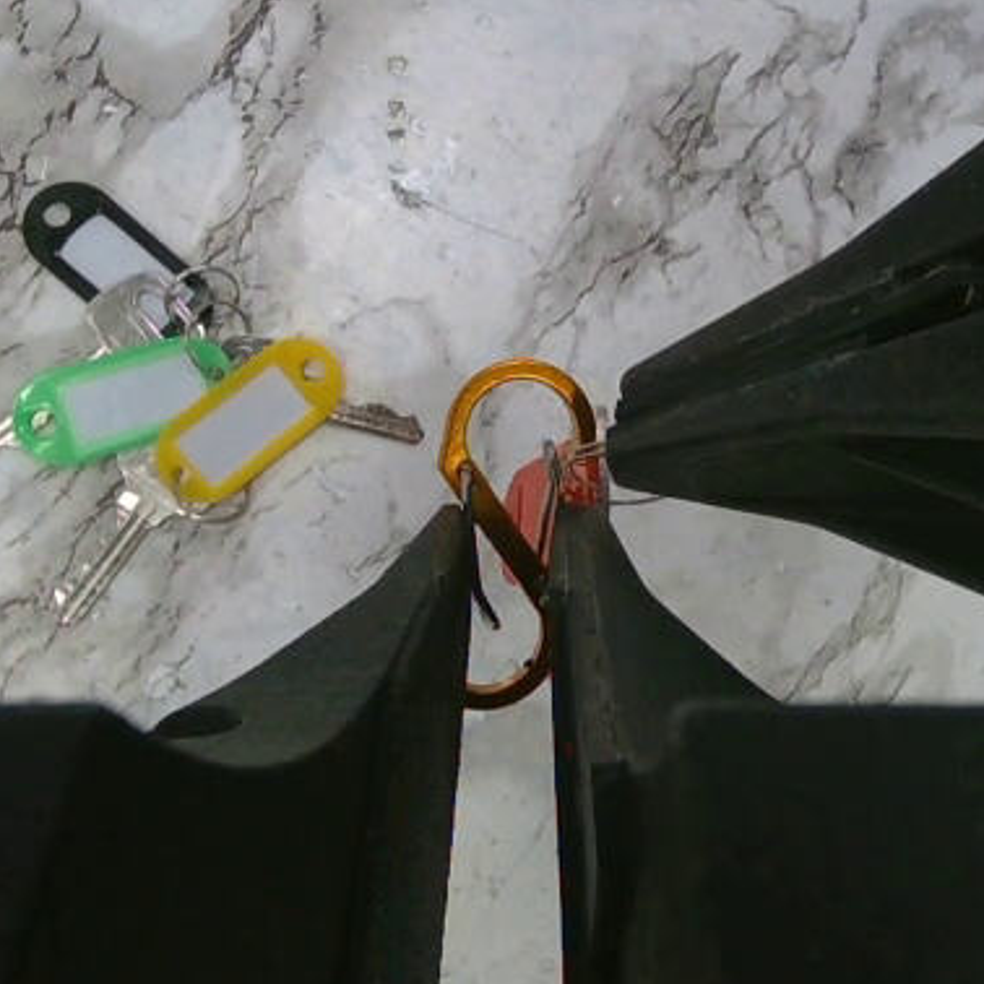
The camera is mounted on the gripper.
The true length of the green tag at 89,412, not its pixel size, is 48 mm.
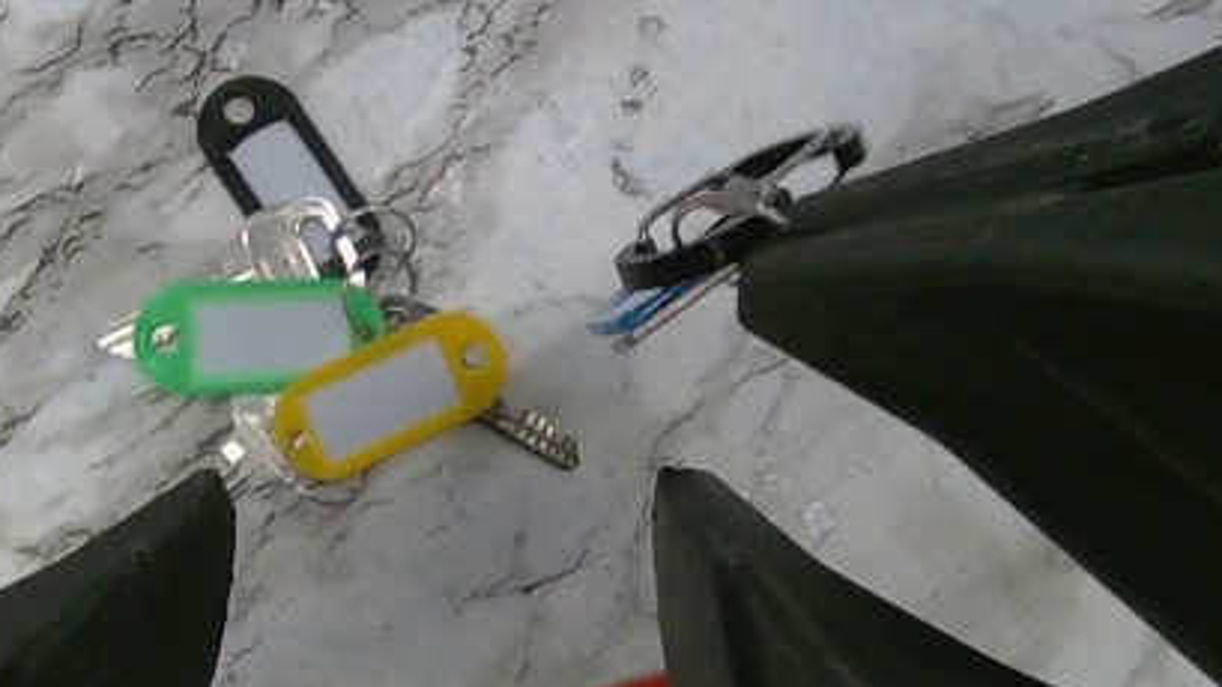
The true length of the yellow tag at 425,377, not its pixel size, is 49 mm.
